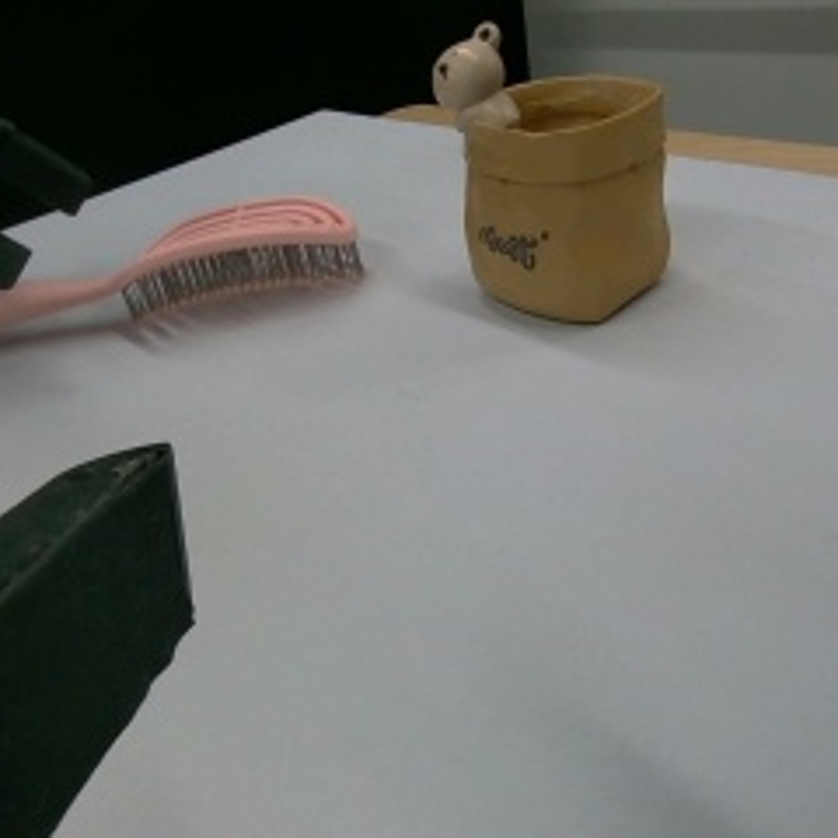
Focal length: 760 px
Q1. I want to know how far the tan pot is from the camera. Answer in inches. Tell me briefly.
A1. The depth of the tan pot is 10.7 in.

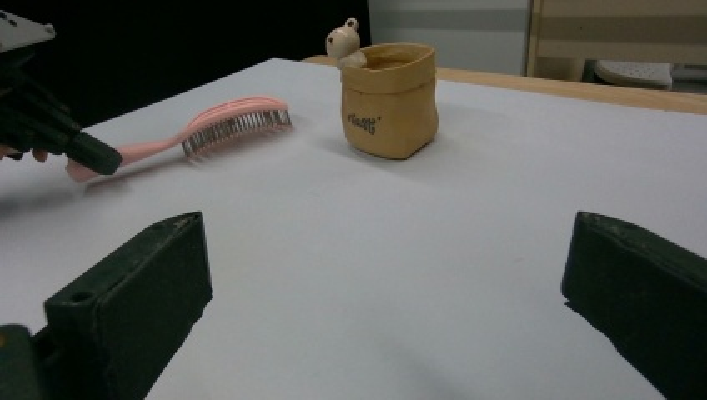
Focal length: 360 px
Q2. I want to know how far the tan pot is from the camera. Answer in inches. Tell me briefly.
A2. The depth of the tan pot is 10.9 in.

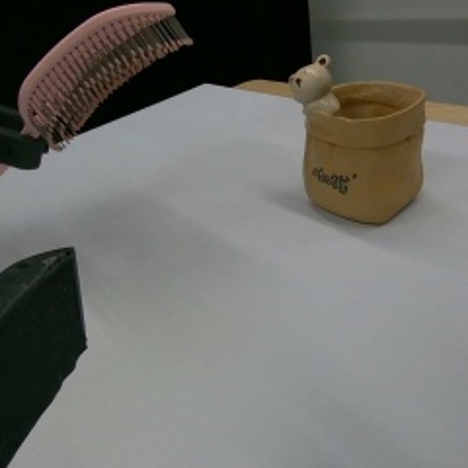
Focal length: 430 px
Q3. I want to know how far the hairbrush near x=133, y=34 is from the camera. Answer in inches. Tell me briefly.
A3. The depth of the hairbrush near x=133, y=34 is 9.6 in.

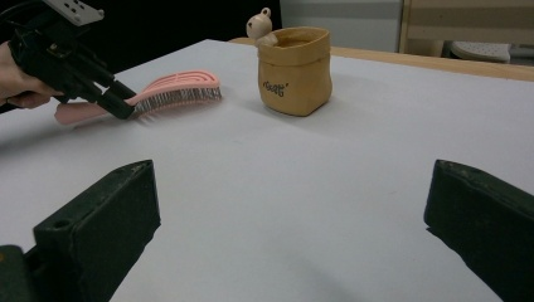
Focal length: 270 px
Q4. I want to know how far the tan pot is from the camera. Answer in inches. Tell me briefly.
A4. The depth of the tan pot is 10.4 in.

